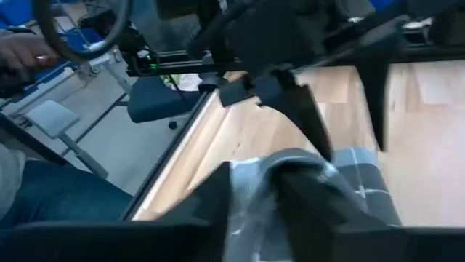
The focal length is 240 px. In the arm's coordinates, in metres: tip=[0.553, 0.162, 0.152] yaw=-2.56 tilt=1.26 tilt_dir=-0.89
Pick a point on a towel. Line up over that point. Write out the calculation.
Towel: pixel (294, 164)
Where the gripper would land: below the image
Offset right in the image ≈ 0.018 m
Offset up in the image ≈ -0.002 m
Image right, in the arm's axes = (cos(yaw), sin(yaw)) = (cos(-2.56), sin(-2.56)) = (-0.836, -0.549)
Image up, in the arm's axes = (-sin(yaw), cos(yaw)) = (0.549, -0.836)
Move = offset right × image right + offset up × image up = 0.018 × (-0.836, -0.549) + (-0.002) × (0.549, -0.836) = (-0.016, -0.008) m
Target = tip + move = (0.553, 0.162) + (-0.016, -0.008) = (0.537, 0.154) m
Length of the move = √((-0.016)² + (-0.008)²) = 0.018 m
Lined up to begin with (within 0.02 m)? 0.018 < 0.02, so yes
